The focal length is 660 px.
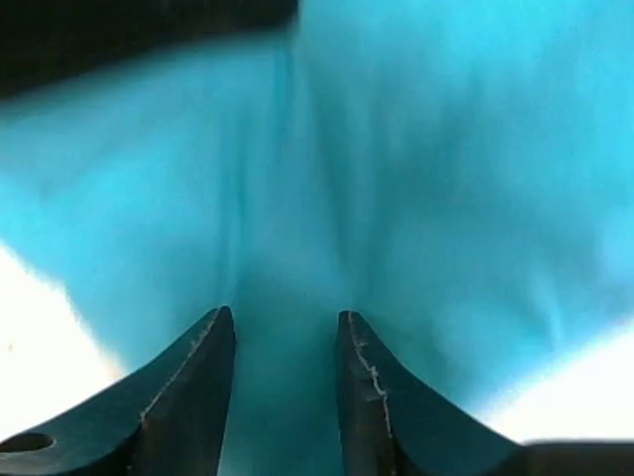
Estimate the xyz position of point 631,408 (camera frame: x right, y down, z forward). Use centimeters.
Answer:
(7.5, 4.1, 15.4)

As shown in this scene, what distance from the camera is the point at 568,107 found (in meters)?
0.145

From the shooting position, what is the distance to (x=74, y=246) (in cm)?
18.1

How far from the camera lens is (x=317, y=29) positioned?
155mm

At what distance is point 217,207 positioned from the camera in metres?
0.168

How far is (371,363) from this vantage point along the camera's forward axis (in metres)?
0.112

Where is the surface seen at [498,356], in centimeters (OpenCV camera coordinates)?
(4.3, 2.8, 15.6)

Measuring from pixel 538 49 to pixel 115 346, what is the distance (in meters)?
0.133

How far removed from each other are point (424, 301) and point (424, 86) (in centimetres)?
5.1

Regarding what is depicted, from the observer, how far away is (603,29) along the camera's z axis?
0.466ft

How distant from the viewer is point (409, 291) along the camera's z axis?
0.517 feet

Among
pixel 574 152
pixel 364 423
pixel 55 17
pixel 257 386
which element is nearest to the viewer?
pixel 364 423

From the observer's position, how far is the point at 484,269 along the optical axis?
154 mm

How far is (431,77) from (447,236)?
37 millimetres

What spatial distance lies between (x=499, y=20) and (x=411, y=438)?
10.3cm

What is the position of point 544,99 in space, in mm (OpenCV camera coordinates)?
(51, -31, 146)

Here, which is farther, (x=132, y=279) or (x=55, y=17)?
(x=132, y=279)

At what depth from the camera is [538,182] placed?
149 mm

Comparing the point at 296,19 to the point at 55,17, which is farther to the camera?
the point at 296,19

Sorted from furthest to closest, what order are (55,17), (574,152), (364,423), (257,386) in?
(257,386) → (574,152) → (55,17) → (364,423)

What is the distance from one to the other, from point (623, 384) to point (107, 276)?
13.5cm

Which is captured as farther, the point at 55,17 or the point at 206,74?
the point at 206,74

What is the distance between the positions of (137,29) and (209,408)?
75mm
